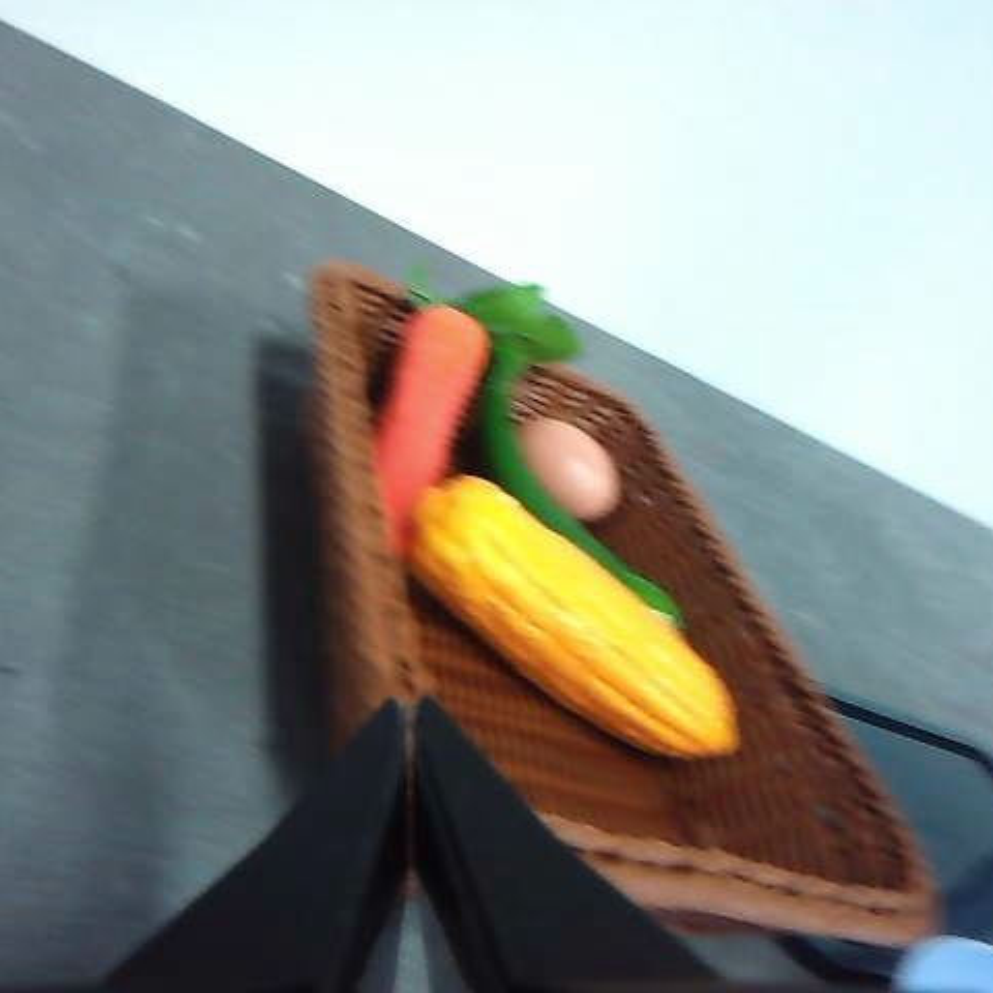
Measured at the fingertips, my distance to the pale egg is 0.324 m.
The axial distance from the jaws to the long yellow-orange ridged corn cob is 0.176 m.
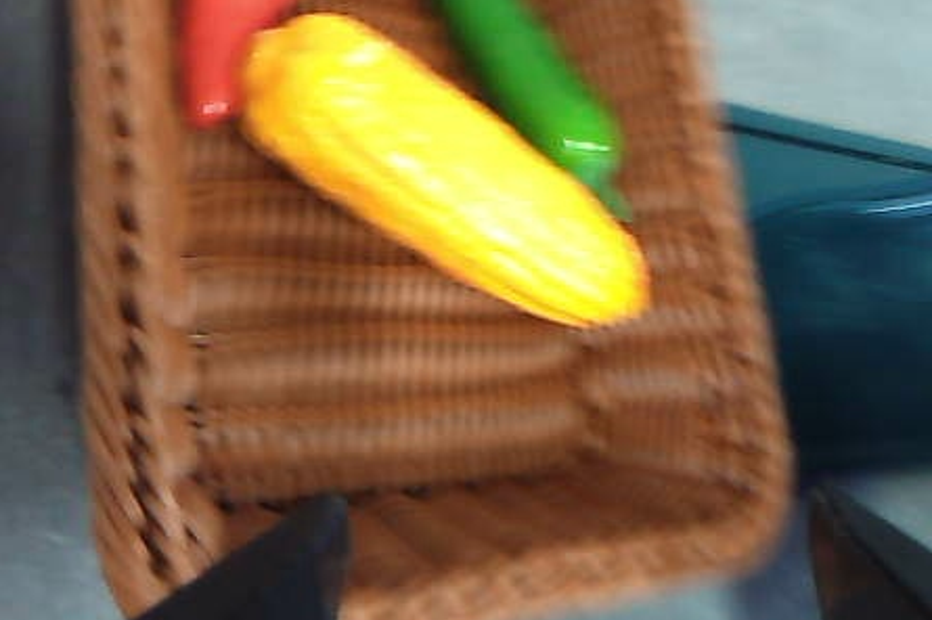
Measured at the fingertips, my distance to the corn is 0.159 m.
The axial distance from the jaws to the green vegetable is 0.229 m.
